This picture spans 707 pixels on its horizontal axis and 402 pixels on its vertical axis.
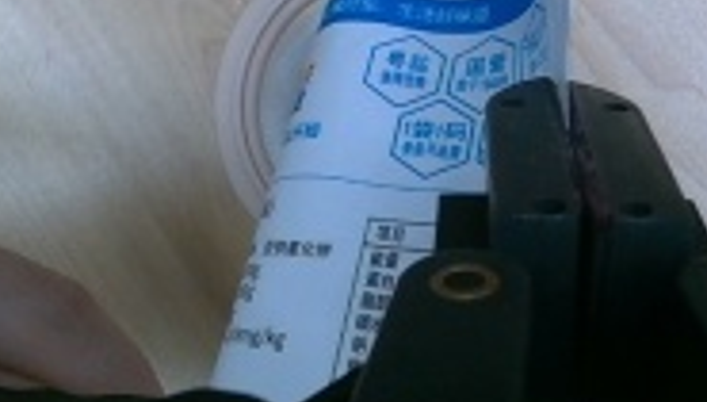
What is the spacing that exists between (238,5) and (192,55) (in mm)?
22

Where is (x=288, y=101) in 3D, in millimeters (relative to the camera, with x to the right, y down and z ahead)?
(-14, -23, 191)

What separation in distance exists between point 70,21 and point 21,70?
0.073ft

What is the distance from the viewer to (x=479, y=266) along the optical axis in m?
0.077

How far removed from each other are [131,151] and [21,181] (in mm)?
36

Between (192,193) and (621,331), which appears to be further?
(192,193)

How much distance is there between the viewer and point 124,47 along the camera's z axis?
0.925ft

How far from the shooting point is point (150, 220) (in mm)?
283

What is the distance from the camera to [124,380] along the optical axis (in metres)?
0.163

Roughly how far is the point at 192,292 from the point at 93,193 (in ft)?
0.148

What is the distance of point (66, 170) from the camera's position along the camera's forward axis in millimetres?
284

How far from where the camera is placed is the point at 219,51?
0.280 meters

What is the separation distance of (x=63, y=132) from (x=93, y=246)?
1.50 inches

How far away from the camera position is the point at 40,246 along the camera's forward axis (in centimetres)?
28.5

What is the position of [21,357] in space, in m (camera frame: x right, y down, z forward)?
(-0.057, 0.027, 0.159)

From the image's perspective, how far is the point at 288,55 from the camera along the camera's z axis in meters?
0.189

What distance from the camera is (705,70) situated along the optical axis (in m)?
0.270

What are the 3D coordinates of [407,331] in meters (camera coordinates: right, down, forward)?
(0.005, 0.011, 0.069)

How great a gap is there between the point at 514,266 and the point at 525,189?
1.1 centimetres

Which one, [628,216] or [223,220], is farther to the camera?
[223,220]
